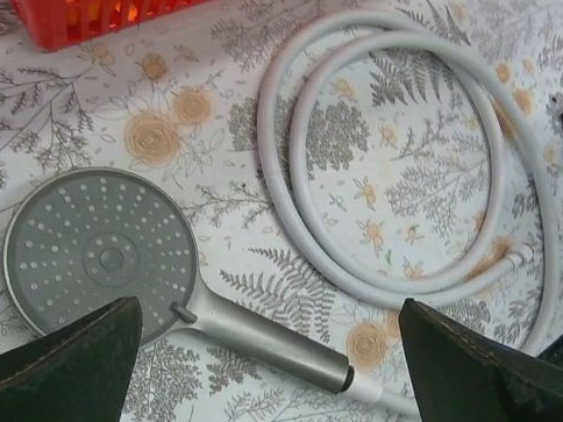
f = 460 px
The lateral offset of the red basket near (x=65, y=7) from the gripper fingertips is 11.9 centimeters to the left.
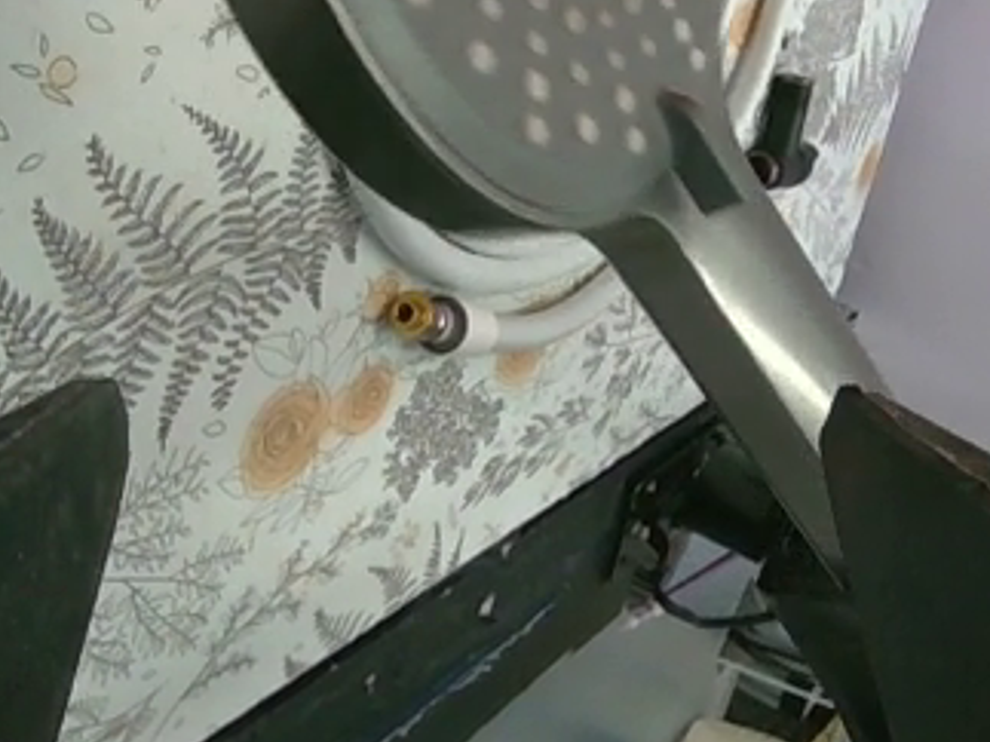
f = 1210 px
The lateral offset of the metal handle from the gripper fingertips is 3.4 centimeters to the right.
